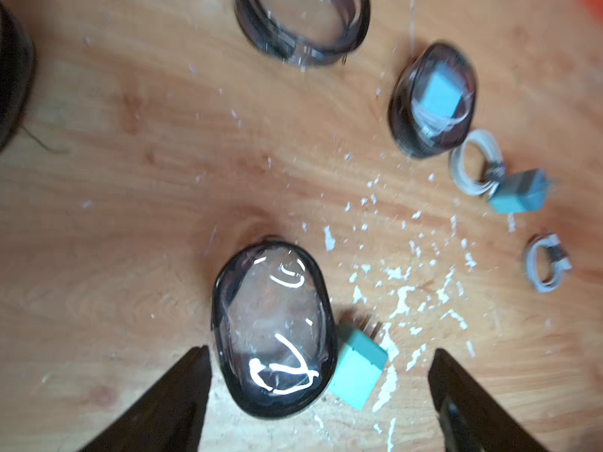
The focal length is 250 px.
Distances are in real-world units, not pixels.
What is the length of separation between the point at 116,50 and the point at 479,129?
35.2cm

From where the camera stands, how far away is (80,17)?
6.71 inches

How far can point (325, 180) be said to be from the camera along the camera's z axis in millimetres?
216

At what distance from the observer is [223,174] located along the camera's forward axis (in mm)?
191

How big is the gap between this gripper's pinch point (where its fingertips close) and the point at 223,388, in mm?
120

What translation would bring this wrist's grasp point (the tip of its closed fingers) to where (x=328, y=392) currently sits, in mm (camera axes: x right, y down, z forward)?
(14, 78, 110)

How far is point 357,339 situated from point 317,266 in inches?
2.57

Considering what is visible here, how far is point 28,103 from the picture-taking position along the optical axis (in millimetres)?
160

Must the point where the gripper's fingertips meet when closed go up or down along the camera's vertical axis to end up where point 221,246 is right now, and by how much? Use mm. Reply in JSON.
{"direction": "up", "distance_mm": 34}

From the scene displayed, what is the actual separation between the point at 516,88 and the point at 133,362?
1.599ft

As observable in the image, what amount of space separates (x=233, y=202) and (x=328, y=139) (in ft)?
0.315

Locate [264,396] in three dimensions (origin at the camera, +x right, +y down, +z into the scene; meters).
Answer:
(-0.021, 0.095, 0.156)

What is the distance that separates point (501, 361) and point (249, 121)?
1.149ft

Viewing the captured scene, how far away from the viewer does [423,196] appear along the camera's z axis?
249 mm

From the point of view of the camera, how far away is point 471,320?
259 mm

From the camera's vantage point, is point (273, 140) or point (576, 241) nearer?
point (273, 140)

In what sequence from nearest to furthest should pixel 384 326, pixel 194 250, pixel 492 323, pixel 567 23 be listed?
pixel 194 250
pixel 384 326
pixel 492 323
pixel 567 23

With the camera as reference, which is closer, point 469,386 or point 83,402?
point 469,386

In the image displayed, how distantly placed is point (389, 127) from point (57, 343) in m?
0.285

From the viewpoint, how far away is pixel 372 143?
0.234 meters

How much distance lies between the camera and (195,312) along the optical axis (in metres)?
0.180

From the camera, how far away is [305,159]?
0.212 meters

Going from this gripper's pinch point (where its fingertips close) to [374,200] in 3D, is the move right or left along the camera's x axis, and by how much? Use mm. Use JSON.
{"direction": "right", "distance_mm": 60}

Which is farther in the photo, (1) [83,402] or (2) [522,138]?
(2) [522,138]

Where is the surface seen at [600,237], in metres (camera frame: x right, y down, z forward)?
(0.465, 0.017, 0.354)

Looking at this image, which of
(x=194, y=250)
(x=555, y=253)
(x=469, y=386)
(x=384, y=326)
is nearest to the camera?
(x=469, y=386)

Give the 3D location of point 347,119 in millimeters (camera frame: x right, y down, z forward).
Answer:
(43, -92, 227)
